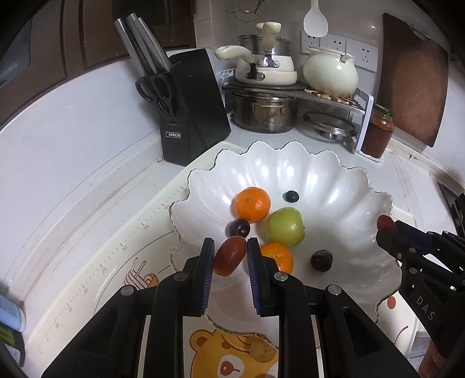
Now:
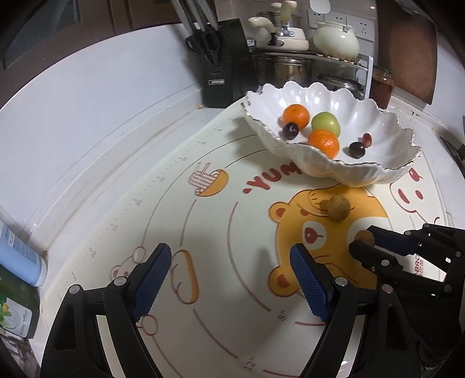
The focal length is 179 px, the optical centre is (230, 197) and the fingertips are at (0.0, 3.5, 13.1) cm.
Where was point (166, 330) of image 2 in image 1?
out of view
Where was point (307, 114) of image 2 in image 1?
[267, 204]
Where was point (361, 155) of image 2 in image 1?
[325, 268]
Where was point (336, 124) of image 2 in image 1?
[299, 227]
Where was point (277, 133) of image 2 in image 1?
[224, 230]
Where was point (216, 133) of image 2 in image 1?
[161, 213]
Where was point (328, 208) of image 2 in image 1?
[251, 344]
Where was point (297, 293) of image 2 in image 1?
out of view
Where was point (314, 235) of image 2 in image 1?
[230, 368]
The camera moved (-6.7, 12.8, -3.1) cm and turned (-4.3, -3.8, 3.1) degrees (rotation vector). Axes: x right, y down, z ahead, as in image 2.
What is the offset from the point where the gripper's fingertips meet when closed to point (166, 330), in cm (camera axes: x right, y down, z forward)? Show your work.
In image 1: out of view, so can't triangulate
Estimated depth ≈ 11.9 cm
Right of the camera ≈ -5.7 cm
Down from the camera ≈ 11.8 cm
Offset = (right, down, depth) − fingertips = (-5.7, 11.8, 11.9) − (0.0, 3.5, 13.1) = (-5.7, 8.3, -1.2) cm
Between the fingers? no
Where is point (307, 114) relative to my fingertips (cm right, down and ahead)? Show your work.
In image 1: (267, 204)
Lens distortion: too large to triangulate
Estimated depth ≈ 25.4 cm
Right of the camera ≈ 12.8 cm
Down from the camera ≈ -13.7 cm
Offset = (right, down, depth) − fingertips = (12.8, -13.7, 25.4) − (0.0, 3.5, 13.1) = (12.8, -17.2, 12.3) cm
Between the fingers? no
